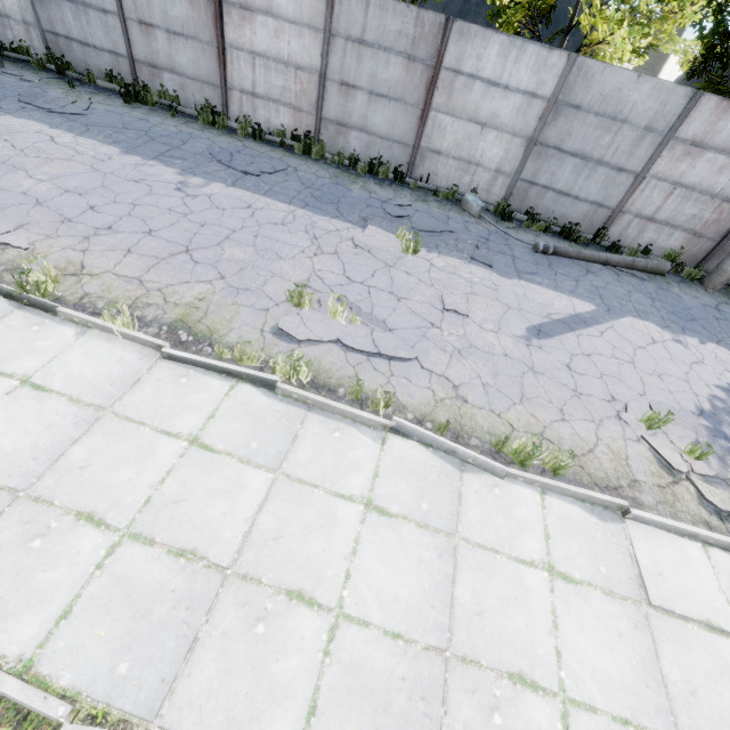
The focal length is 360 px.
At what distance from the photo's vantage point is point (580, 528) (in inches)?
165

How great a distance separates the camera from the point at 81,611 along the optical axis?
2807 millimetres

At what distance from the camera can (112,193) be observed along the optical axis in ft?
23.5

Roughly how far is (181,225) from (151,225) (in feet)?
1.67

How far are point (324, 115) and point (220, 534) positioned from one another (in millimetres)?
11633

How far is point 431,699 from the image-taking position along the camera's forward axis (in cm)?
287

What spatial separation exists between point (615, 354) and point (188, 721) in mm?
7841

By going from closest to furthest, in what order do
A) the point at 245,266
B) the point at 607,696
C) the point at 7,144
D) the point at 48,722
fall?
1. the point at 48,722
2. the point at 607,696
3. the point at 245,266
4. the point at 7,144

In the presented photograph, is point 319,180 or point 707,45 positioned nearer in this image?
point 319,180

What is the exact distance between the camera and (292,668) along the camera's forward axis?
2.83 meters

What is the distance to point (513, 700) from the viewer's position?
2975 millimetres

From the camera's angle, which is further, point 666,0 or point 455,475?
point 666,0

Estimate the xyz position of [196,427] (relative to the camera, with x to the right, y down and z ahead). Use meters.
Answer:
(-1.88, 0.69, 4.08)

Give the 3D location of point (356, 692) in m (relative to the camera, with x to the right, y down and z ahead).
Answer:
(-0.07, 2.53, 2.81)

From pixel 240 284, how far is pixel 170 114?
857 cm

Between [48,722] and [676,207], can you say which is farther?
[676,207]

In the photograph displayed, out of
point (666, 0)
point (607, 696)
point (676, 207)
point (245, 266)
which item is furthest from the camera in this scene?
point (666, 0)

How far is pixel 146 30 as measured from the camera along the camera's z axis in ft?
34.4

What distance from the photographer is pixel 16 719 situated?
2.38m

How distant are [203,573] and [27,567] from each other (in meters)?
1.34

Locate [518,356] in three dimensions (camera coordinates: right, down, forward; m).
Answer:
(2.61, -0.15, 6.21)

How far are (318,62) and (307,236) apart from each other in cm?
613

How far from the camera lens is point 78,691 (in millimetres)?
2518
